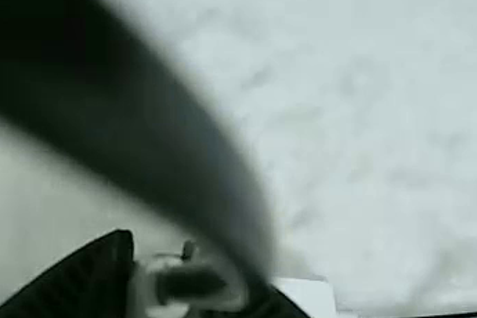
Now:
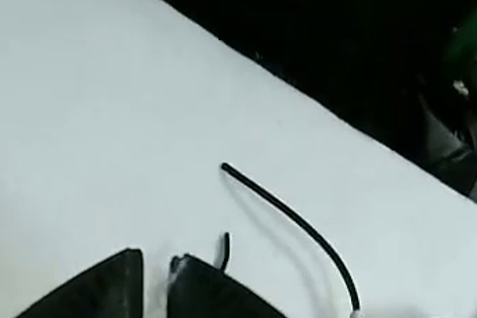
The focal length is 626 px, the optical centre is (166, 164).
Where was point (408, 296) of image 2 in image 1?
out of view
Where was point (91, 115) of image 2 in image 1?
out of view
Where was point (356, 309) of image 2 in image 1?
out of view
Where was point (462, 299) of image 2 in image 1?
out of view
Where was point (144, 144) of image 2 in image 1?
out of view
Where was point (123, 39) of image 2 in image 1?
out of view
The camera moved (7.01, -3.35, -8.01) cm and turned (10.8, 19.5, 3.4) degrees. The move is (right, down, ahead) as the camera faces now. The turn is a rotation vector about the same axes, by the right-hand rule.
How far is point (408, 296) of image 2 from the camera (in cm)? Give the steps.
Match in image 1: out of view, so can't triangulate
Estimated depth: about 37.6 cm
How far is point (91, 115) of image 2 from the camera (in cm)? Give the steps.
Match in image 1: out of view, so can't triangulate
Estimated depth: about 40.3 cm
